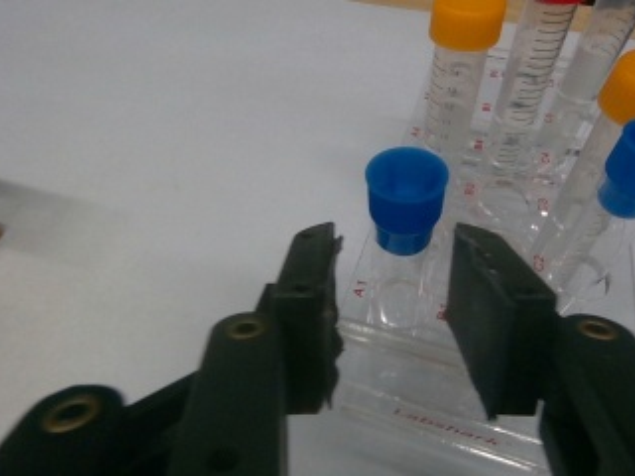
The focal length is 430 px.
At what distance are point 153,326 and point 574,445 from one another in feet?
0.578

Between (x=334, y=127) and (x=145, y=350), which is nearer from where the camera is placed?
(x=145, y=350)

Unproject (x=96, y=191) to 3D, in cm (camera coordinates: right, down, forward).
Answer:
(-12.4, -2.6, 25.2)

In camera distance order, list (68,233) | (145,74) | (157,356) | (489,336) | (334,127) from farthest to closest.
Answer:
1. (145,74)
2. (334,127)
3. (68,233)
4. (157,356)
5. (489,336)

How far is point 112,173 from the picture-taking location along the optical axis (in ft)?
0.854

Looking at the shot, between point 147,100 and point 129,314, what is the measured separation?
16.6 centimetres

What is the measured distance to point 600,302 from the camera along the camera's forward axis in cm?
18.8

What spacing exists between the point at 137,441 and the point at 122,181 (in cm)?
21.9

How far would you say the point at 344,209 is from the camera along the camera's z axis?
23.2 centimetres

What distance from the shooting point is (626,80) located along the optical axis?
0.095 metres

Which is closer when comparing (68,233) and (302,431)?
(302,431)

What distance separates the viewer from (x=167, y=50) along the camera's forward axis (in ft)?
1.117

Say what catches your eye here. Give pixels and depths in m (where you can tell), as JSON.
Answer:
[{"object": "clear plastic rack", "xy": [427, 395]}, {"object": "blue-capped tube", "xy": [405, 225], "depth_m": 0.084}]

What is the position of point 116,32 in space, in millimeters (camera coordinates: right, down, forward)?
(-162, -167, 361)

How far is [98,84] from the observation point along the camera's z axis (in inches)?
12.50

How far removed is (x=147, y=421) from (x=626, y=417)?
6.4cm

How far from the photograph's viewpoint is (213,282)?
210mm

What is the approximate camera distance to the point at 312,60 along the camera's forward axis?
0.323 metres
